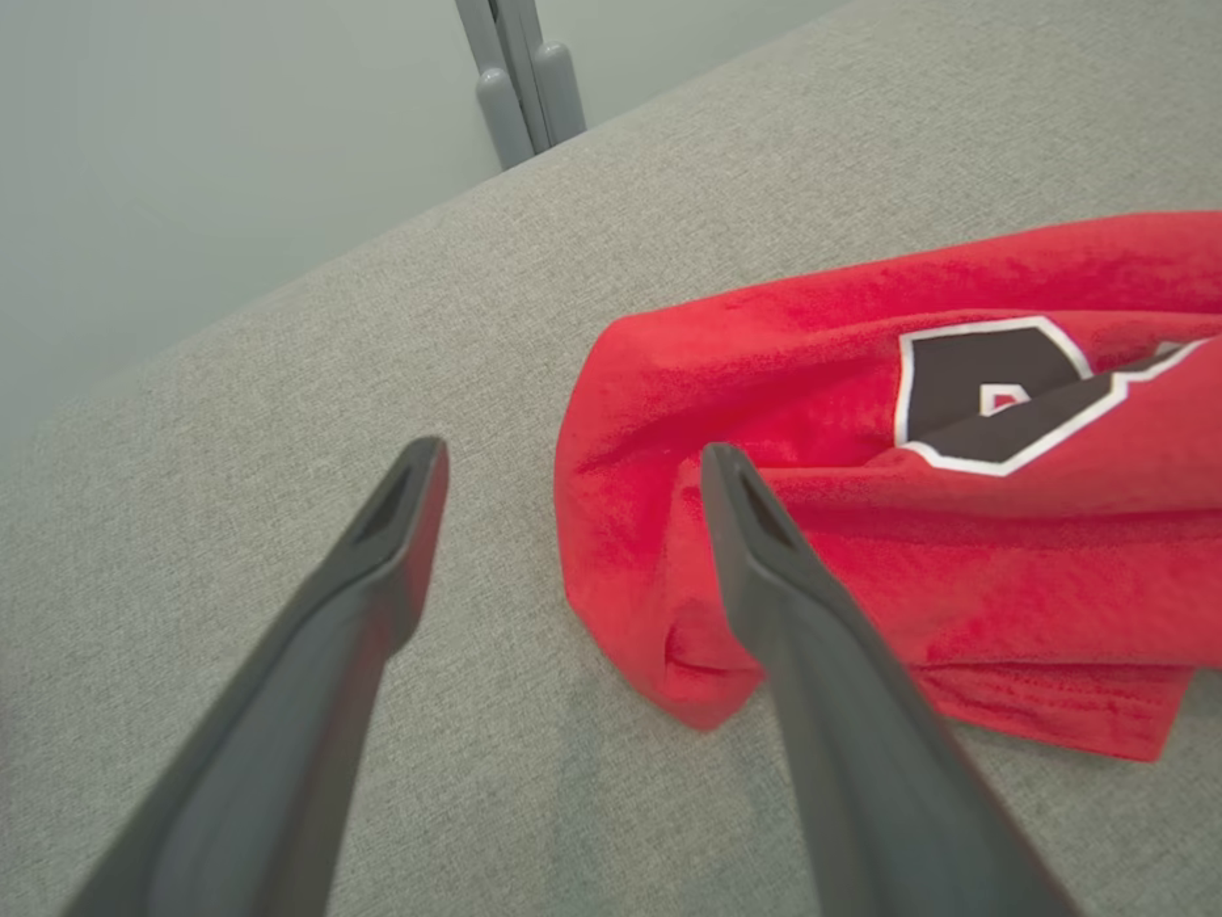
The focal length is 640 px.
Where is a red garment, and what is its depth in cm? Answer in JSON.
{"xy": [1095, 535], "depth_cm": 15.3}
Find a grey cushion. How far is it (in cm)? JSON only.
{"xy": [984, 105], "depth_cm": 31.8}
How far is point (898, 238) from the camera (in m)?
0.28
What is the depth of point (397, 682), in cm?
22.6
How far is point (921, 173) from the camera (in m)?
0.30
